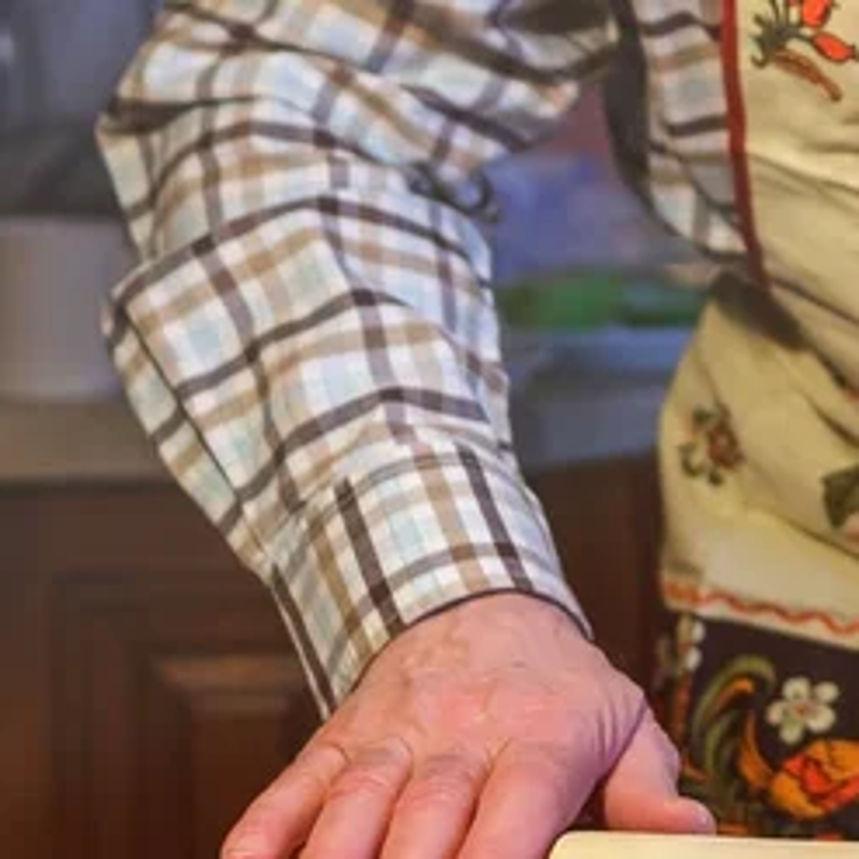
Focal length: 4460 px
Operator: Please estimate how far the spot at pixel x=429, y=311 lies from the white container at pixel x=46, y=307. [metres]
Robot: 0.759
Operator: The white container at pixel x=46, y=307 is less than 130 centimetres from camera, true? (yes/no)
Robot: no
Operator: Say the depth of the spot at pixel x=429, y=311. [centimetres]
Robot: 170.6
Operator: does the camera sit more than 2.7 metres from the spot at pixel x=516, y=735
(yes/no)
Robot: no
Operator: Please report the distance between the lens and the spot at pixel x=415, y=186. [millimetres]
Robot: 1744
